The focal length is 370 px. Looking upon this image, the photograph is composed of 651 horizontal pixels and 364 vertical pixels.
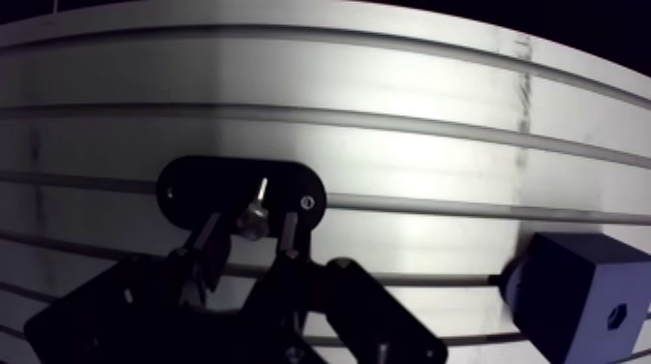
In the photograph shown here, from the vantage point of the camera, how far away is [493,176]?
22.4 cm

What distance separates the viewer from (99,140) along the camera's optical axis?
21.4cm

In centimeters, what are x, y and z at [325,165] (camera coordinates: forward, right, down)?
(22.0, 0.2, -1.6)

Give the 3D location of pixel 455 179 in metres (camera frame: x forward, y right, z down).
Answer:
(0.223, 0.084, -0.008)

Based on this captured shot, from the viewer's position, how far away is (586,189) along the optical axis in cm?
22.7

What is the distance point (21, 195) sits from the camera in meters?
0.219

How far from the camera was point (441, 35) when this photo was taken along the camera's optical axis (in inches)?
8.17

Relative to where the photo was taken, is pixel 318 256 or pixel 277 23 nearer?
pixel 277 23

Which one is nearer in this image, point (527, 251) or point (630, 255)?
point (630, 255)

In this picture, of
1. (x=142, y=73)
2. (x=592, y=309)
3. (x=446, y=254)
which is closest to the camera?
(x=592, y=309)

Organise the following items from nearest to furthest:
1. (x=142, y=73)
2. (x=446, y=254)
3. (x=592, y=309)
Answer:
(x=592, y=309)
(x=142, y=73)
(x=446, y=254)

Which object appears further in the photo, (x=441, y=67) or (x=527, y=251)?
(x=527, y=251)

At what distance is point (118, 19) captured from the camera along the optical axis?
0.200m

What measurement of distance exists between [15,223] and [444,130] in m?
0.329

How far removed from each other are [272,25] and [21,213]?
0.238m

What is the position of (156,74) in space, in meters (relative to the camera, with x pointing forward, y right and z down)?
(0.208, -0.103, -0.074)

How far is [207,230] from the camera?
0.503ft

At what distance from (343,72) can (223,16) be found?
0.082m

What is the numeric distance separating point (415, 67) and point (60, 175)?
0.254 meters

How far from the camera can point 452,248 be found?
23.2 centimetres

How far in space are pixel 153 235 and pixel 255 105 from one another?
0.355 feet

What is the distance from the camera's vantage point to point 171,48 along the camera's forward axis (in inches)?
8.07

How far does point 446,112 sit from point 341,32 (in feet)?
0.264
